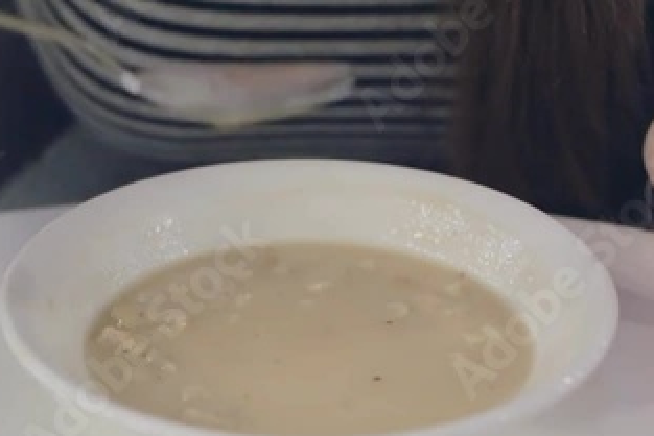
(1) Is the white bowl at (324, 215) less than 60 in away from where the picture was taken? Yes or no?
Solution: yes
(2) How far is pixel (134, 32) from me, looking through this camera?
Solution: Its depth is about 78.7 cm.
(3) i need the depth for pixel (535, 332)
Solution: Depth: 60.9 cm.
